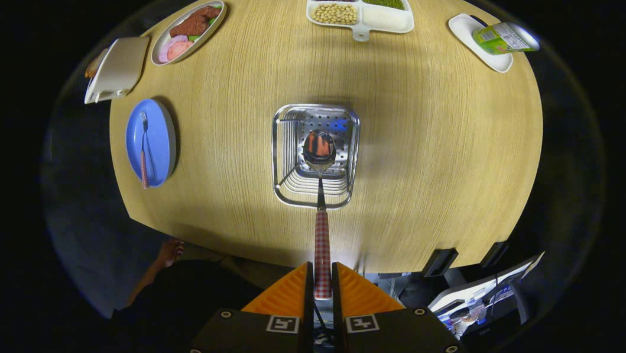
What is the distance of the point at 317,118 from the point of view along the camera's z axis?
0.810 ft

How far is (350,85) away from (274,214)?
0.856ft

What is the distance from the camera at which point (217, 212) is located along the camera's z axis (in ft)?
1.143

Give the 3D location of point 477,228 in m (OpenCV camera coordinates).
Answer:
(0.341, 0.119, 0.278)

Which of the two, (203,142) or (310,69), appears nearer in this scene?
(310,69)

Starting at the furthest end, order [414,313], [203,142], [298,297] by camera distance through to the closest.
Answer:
[203,142] → [298,297] → [414,313]

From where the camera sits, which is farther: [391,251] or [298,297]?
[391,251]

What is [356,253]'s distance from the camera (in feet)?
1.090

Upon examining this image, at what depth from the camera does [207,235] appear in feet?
1.255

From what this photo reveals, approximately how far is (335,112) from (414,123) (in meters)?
0.111

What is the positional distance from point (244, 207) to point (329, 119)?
8.81 inches

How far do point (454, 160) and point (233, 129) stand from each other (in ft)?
1.144

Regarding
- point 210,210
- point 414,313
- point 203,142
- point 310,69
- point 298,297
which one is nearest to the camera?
point 414,313

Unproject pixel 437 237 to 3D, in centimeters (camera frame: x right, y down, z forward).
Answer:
(23.6, 12.9, 29.7)

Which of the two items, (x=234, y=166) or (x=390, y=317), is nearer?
(x=390, y=317)

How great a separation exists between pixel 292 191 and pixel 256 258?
0.225 m

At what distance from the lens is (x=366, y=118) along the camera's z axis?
24.3cm

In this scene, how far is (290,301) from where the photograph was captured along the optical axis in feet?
0.272

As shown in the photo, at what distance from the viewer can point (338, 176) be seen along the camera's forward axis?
0.898 feet

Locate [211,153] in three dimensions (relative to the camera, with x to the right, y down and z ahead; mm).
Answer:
(-176, -47, 302)

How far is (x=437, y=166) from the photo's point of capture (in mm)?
251

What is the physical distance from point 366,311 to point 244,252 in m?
0.380

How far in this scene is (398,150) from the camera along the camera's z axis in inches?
9.94
